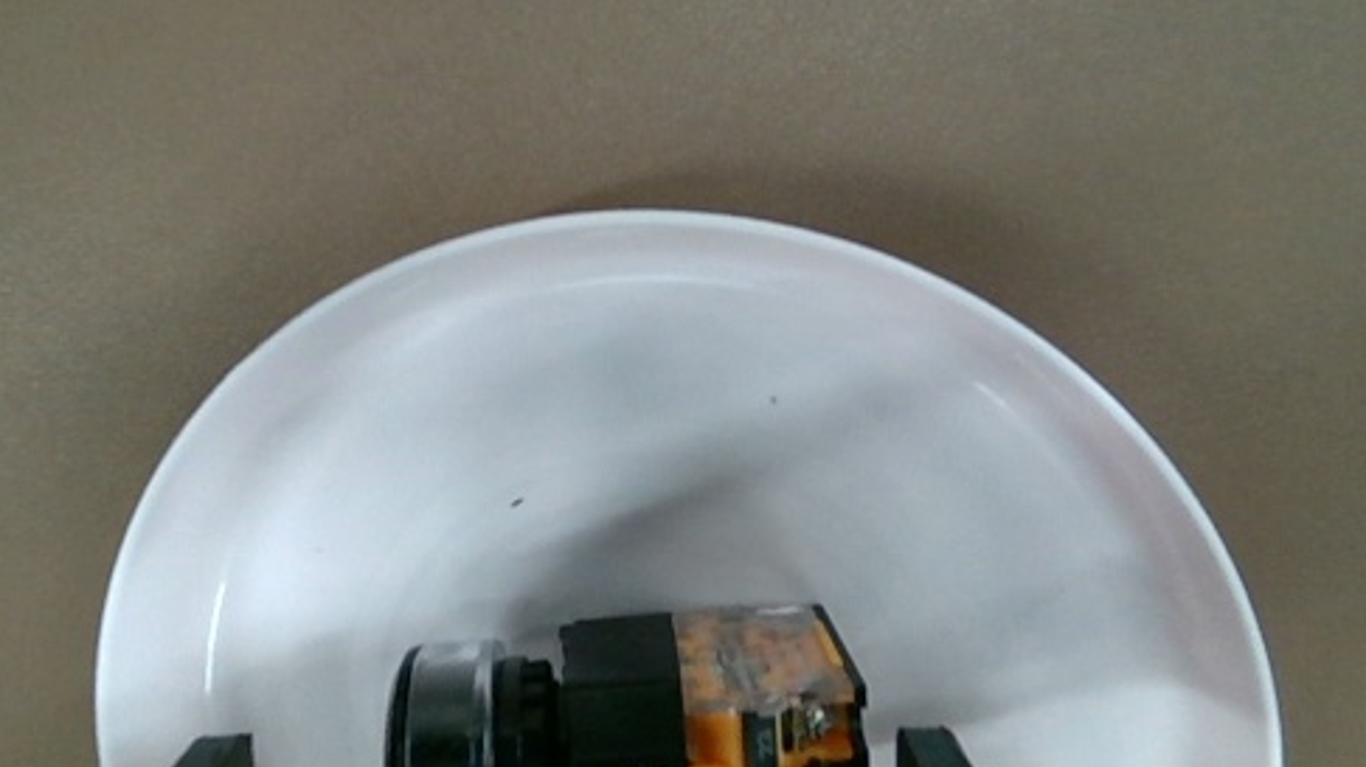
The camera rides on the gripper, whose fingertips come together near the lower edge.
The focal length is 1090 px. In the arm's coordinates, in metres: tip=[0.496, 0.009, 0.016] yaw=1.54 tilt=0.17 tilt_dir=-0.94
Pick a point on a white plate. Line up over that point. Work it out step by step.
White plate: pixel (543, 422)
Spot straight below the gripper: (575, 751)
Error right in the picture ≈ -0.008 m
Error up in the picture ≈ 0.046 m
Picture right, in the arm's axes = (cos(yaw), sin(yaw)) = (cos(1.54), sin(1.54)) = (0.031, 1.000)
Picture up, in the arm's axes = (-sin(yaw), cos(yaw)) = (-1.000, 0.031)
Move = error right × picture right + error up × picture up = -0.008 × (0.031, 1.000) + 0.046 × (-1.000, 0.031) = (-0.046, -0.007) m
Goal = tip + move = (0.496, 0.009) + (-0.046, -0.007) = (0.450, 0.002) m
Length of the move = √((-0.046)² + (-0.007)²) = 0.047 m
Lined up to begin with (within 0.02 m)? 0.047 ≥ 0.02, so no
